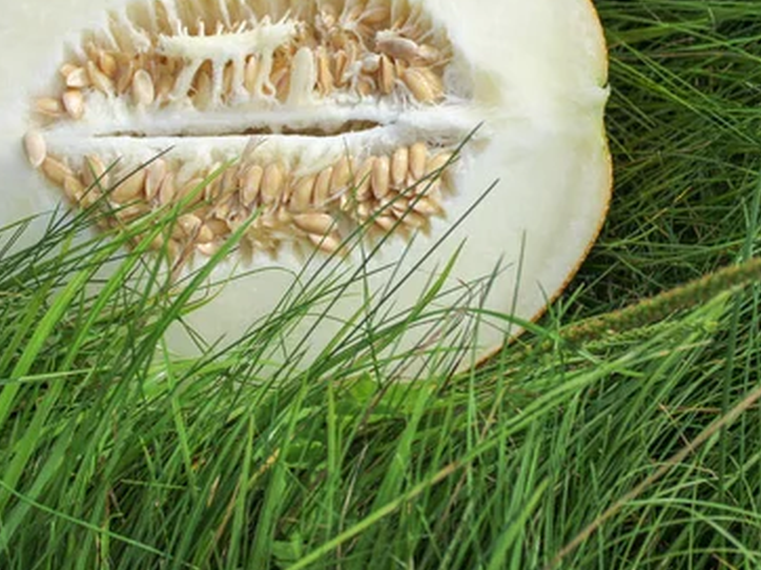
Operator: Taking 84cm as the threshold, is the seed cavity near x=238, y=78 beyond it from the camera? Write 1 for yes and 0 for no.
Robot: 0
Operator: Guess how far the melon half near x=282, y=87 is from the lens.
Robot: Approx. 48.3cm
Operator: What is the distance between the camera and point x=556, y=177?
Robot: Approx. 47.8cm
Operator: Tell me the distance from the viewpoint to point x=522, y=144.
Robot: Approx. 47.6cm
